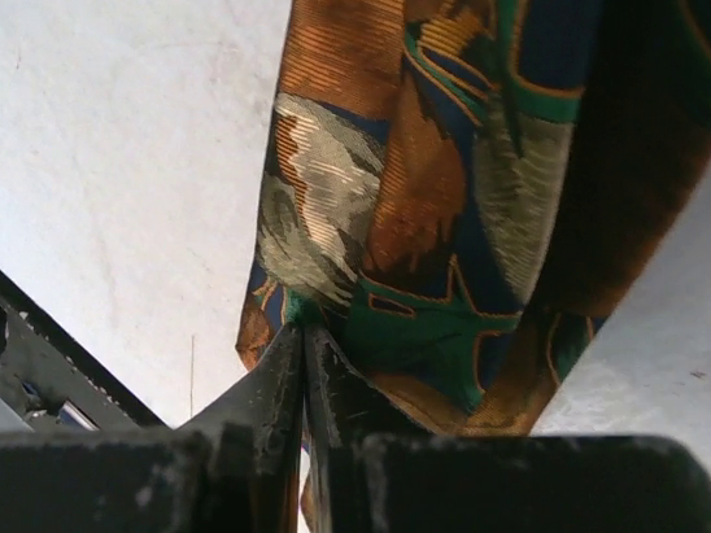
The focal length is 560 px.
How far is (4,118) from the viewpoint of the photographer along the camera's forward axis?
164mm

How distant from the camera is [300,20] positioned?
9.6 cm

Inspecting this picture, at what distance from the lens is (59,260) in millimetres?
199

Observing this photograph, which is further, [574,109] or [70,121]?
[70,121]

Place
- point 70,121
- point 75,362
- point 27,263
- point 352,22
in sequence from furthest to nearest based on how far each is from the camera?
point 75,362, point 27,263, point 70,121, point 352,22

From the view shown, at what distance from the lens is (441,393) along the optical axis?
4.51 inches

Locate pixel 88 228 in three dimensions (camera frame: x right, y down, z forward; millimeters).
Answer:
(-88, -12, 176)

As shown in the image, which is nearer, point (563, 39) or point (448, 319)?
point (563, 39)

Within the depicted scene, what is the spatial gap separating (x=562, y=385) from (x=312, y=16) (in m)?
0.090

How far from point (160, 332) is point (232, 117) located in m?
0.099

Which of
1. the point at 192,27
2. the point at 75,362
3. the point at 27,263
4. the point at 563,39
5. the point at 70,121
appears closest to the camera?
the point at 563,39

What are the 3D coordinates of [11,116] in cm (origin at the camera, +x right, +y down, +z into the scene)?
(-10.6, -4.6, 16.2)

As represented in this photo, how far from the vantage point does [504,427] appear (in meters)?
0.120

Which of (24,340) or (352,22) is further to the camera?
(24,340)

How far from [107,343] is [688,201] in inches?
7.97

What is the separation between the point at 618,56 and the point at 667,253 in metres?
0.036

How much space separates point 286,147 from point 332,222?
0.058ft

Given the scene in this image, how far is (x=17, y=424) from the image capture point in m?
0.348

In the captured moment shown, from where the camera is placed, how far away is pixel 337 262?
0.383 feet

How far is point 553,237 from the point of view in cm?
9.6

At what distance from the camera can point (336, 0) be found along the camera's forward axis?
0.302 feet

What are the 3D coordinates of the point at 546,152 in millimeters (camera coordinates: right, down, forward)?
(26, -16, 79)
